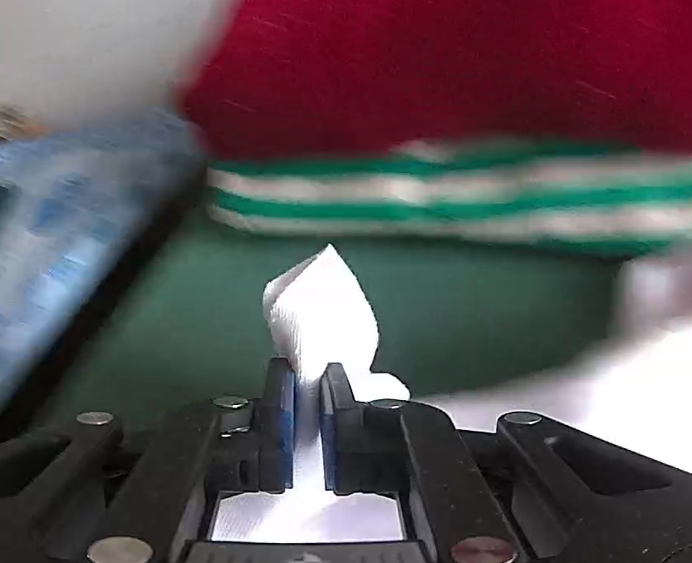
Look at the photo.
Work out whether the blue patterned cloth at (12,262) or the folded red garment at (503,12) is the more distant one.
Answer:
the blue patterned cloth
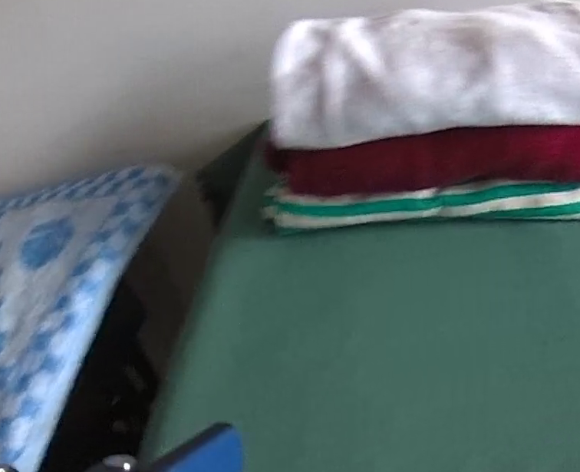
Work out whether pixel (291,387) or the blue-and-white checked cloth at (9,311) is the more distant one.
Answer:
the blue-and-white checked cloth at (9,311)
